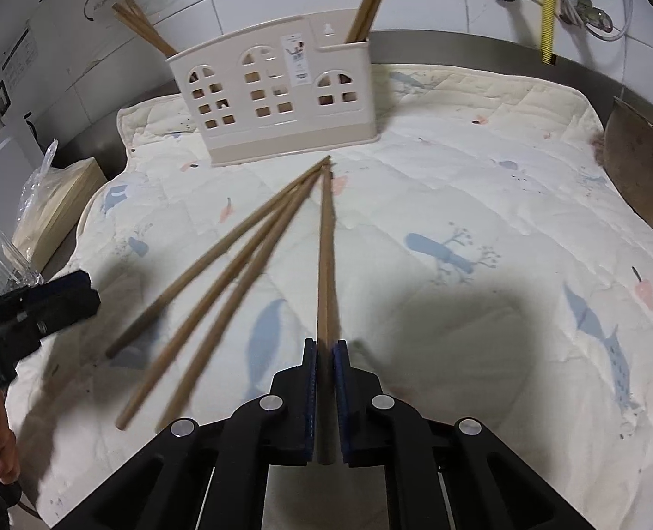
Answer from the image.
Q1. Between the beige holder at (x=275, y=97) and the spot at (x=306, y=516), which is at greater depth?
A1. The beige holder at (x=275, y=97)

Q2. Tell me if the spot at (x=106, y=455) is farther away than the spot at (x=469, y=209).
A2. Nope

Q3. Find out if the spot at (x=548, y=358) is farther than 20 cm from the camera
A3. Nope

Q4. Which is closer: the spot at (x=254, y=446), the quilted mat at (x=483, y=184)?
A4. The spot at (x=254, y=446)

Q5. Compute the depth of the spot at (x=555, y=301) in camera coordinates.
A5. 12.5 cm

Q6. How much distance separates the camera from the spot at (x=239, y=392)?
A6. 12.6 cm

Q7. Using depth, how far is the beige holder at (x=275, y=97) from the spot at (x=548, y=358)?
A7. 28.9 cm

